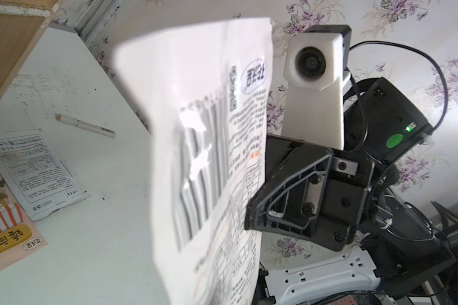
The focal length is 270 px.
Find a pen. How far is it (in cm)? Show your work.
Location: (63, 119)
Endpoints: (56, 116), (115, 135)
Span in the image = sqrt((115 - 56)^2 + (135 - 116)^2) = 62 px
Real span: about 12.5 cm
Depth = focal length * real span / span in the image = 270 * 12.5 / 62 = 54.4 cm
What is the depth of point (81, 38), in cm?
82.7
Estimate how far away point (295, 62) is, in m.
0.200
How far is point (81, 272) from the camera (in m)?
0.407
